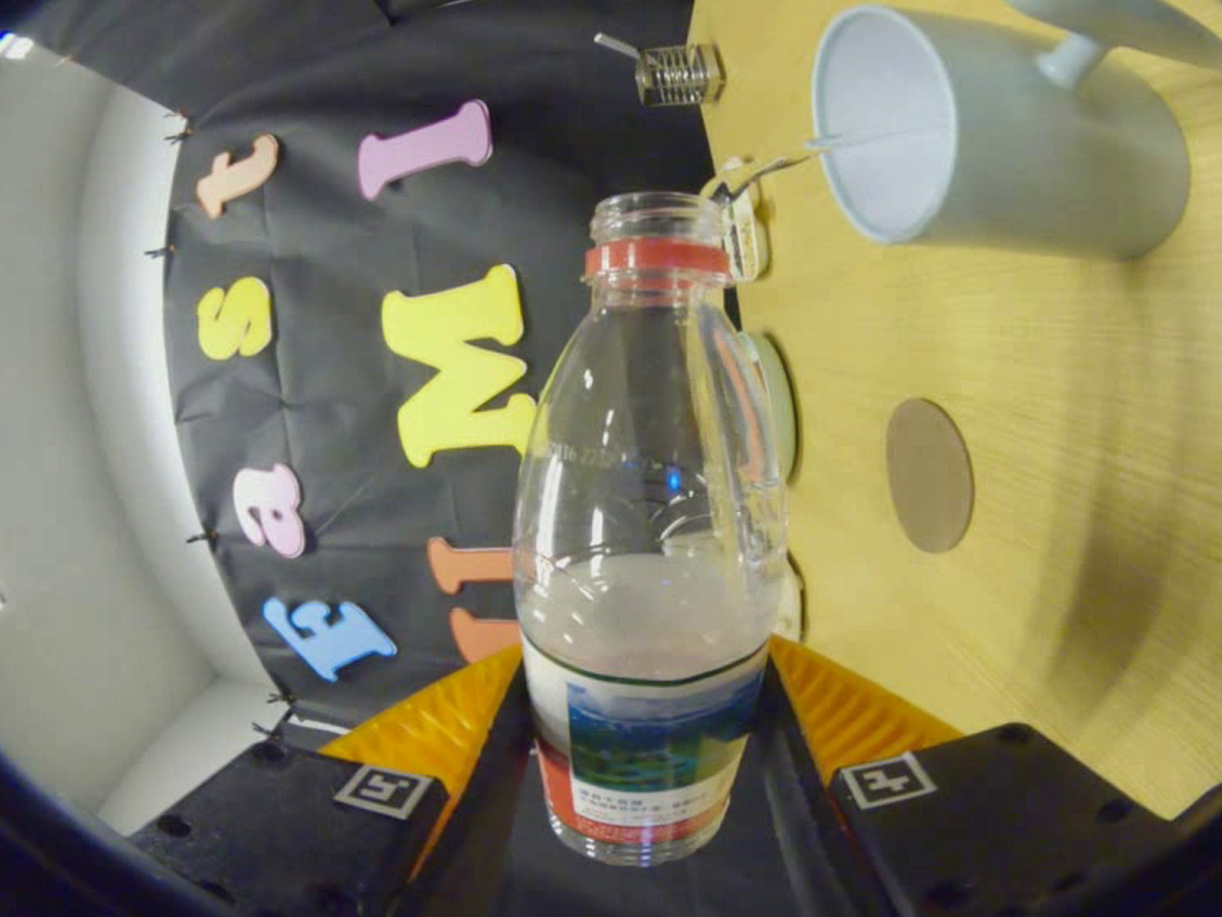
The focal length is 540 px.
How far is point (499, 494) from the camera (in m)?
0.930
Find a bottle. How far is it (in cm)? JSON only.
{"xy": [653, 502], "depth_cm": 9.2}
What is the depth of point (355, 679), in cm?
110.6
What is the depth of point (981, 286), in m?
0.205
